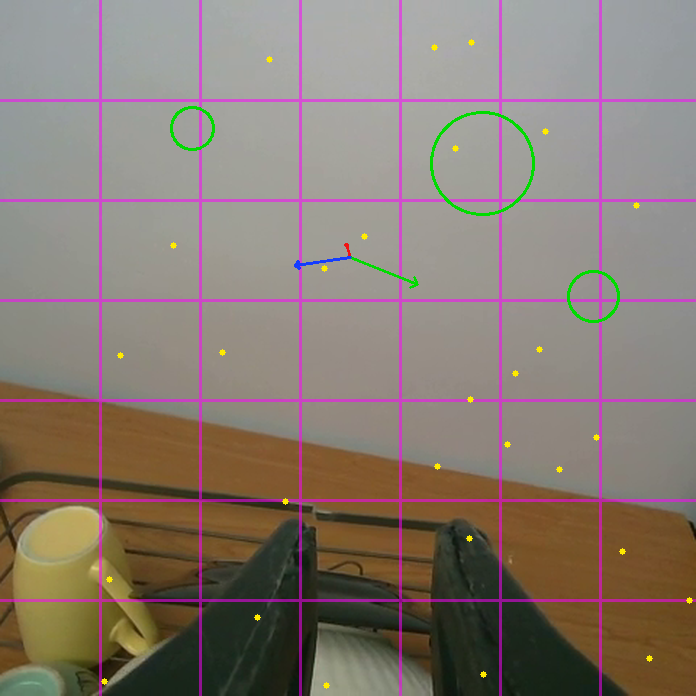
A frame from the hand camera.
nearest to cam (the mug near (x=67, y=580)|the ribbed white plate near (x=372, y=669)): the ribbed white plate
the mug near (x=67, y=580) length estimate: 119 millimeters
